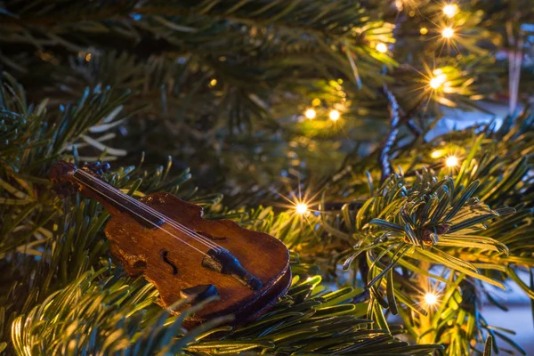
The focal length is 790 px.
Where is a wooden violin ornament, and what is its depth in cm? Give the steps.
Location: (185, 248)
Edges: (50, 175), (281, 296)
Size in pixels = sqrt((281 - 50)^2 + (296 - 175)^2) = 261 px
True size: about 9.4 cm
Depth = focal length * true size / size in pixels = 790 * 9.4 / 261 = 28.5 cm
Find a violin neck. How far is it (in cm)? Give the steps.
Location: (115, 198)
Edges: (73, 174), (160, 224)
Size in pixels = sqrt((160 - 73)^2 + (224 - 174)^2) = 100 px
True size: about 3.7 cm
Depth = focal length * true size / size in pixels = 790 * 3.7 / 100 = 29.2 cm
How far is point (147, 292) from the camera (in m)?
0.28
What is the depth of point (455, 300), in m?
0.34
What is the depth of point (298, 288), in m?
0.29
